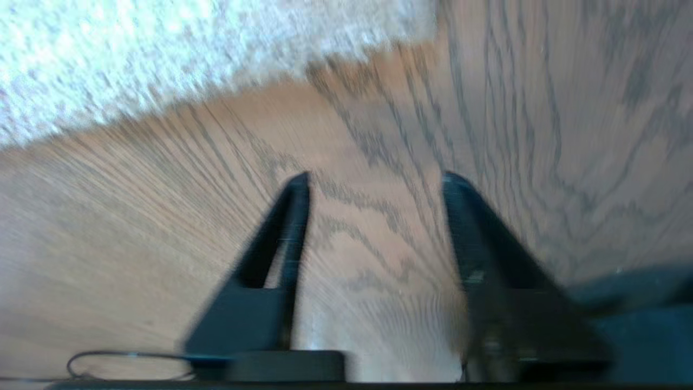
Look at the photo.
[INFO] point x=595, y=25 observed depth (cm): 13.9
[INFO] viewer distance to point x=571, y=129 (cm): 18.8
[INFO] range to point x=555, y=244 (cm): 30.2
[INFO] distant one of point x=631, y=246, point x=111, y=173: point x=631, y=246
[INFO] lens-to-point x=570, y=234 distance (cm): 28.8
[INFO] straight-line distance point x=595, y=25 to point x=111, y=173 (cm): 25.7
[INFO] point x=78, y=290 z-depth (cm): 36.8
